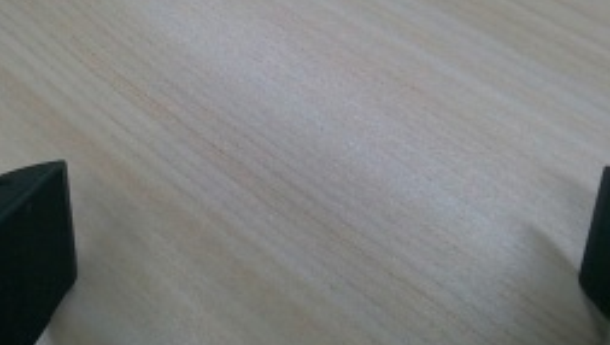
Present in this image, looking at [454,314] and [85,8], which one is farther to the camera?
[85,8]

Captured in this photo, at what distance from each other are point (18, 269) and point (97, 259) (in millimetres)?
34

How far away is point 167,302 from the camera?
0.322ft

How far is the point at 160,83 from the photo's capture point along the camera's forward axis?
11.6cm

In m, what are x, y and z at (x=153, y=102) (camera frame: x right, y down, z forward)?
(-0.034, -0.016, 0.114)

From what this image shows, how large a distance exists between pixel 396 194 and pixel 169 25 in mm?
66

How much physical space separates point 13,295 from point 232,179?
0.050 meters

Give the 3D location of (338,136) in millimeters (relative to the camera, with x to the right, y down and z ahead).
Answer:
(7, -8, 113)

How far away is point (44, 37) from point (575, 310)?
0.418 feet

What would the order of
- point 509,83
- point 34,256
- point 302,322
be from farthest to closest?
1. point 509,83
2. point 302,322
3. point 34,256

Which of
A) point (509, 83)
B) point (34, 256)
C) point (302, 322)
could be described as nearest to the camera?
point (34, 256)

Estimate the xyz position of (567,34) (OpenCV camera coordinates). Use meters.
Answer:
(0.062, -0.033, 0.126)

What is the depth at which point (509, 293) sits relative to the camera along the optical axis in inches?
4.03

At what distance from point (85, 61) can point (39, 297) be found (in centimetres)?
6.4

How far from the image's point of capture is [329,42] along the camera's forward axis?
123 mm

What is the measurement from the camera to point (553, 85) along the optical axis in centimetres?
12.1

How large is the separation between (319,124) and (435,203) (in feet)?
0.096

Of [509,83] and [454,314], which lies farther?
[509,83]

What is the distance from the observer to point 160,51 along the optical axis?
12.0 cm

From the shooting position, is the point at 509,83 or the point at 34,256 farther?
the point at 509,83

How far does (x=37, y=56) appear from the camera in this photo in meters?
0.118

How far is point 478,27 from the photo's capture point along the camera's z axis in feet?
0.414

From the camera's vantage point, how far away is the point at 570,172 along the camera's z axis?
0.112 meters
